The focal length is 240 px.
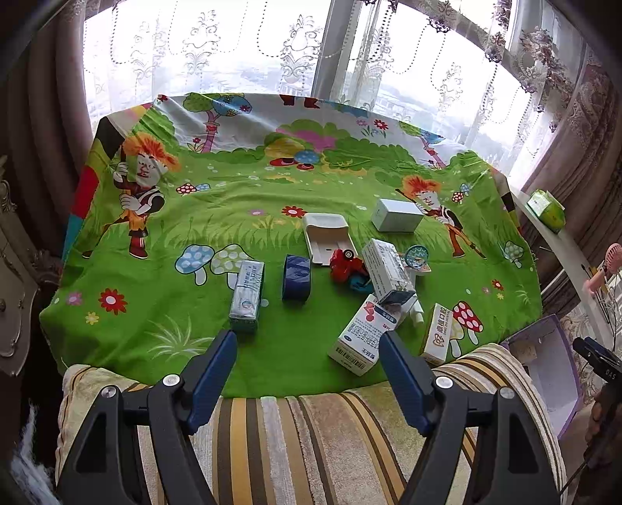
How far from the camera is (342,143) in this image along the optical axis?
529 millimetres

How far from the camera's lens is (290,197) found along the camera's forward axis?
1.295 ft

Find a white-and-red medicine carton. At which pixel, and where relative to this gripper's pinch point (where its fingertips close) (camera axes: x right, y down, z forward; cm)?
[364, 336], offset (5.2, 2.7, 7.6)

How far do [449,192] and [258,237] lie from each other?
0.485 m

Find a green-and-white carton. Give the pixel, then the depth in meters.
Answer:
[248, 295], 0.222 meters

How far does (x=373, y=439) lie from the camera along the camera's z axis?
12.5 cm

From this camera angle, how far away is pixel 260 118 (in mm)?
482

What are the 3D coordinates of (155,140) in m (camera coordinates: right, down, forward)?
(-0.283, -0.240, 0.333)

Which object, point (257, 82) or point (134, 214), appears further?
point (257, 82)

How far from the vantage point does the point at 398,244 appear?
0.365m

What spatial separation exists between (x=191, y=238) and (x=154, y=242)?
0.177 feet

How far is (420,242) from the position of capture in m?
0.382

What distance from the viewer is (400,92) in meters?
0.525

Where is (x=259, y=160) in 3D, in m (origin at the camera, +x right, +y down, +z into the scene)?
(-0.101, -0.231, 0.467)

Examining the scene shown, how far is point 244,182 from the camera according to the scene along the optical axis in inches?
16.06

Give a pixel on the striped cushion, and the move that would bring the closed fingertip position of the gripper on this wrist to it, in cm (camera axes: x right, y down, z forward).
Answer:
(311, 439), offset (0.3, 7.4, -0.6)

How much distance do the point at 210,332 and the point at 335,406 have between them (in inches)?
5.47

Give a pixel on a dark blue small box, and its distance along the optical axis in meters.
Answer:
(296,278), 0.257 meters

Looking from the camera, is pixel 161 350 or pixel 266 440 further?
pixel 161 350

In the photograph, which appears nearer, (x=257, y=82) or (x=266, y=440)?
(x=266, y=440)

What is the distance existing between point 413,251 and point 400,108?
55.3 centimetres

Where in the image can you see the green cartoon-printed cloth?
(187,218)
